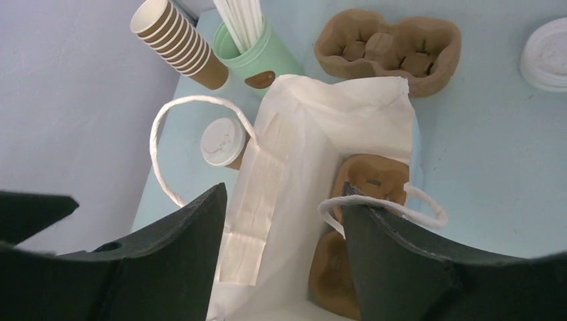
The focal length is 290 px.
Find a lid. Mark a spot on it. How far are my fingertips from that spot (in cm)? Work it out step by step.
Where the fingertips would meet: pixel (282, 193), depth ≈ 14.9 cm
Lid: pixel (223, 138), depth ≈ 48.5 cm
Forward = object depth − fingertip depth = 48.5 − 14.9 = 33.6 cm
Right of the fingertips ≈ -10.3 cm
Down from the fingertips ≈ -5.4 cm
Total distance = √(forward² + right² + down²) = √(33.6² + (-10.3)² + (-5.4)²) = 35.6 cm
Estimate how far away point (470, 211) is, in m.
0.38
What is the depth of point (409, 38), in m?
0.43
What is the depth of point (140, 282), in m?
0.06
